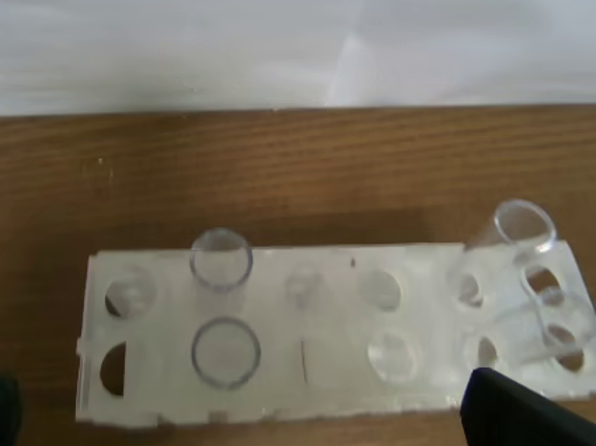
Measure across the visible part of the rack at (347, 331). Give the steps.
True span ≈ 18.2 cm
Opposite edges: (77, 340), (589, 295)
Span in pixels = sqrt((589 - 77)^2 + (340 - 295)^2) = 514 px
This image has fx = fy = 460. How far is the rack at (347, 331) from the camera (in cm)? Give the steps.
Depth = focal length * true span / span in pixels = 460 * 18.2 / 514 = 16.3 cm
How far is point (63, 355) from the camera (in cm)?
23.2
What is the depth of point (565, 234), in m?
0.278
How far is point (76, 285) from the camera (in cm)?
24.8
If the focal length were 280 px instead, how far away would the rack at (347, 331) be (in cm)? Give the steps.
Depth = focal length * true span / span in pixels = 280 * 18.2 / 514 = 9.9 cm
